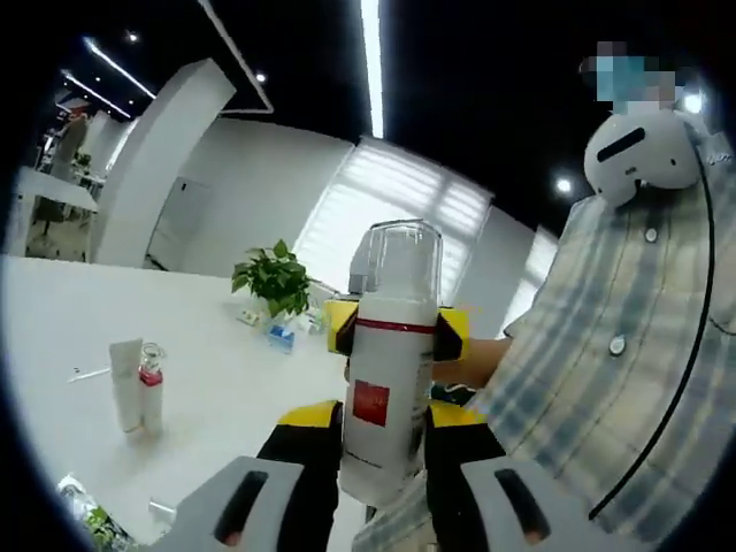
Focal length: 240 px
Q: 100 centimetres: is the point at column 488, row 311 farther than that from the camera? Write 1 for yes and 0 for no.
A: 1
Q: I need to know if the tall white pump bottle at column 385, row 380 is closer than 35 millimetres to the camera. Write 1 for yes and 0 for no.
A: 0
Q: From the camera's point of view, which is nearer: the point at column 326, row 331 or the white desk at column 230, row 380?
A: the white desk at column 230, row 380
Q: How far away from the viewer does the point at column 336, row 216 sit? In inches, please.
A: 94.7 inches
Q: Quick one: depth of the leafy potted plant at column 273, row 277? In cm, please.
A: 91.9 centimetres
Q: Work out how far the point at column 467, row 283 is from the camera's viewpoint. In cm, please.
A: 241.9 centimetres
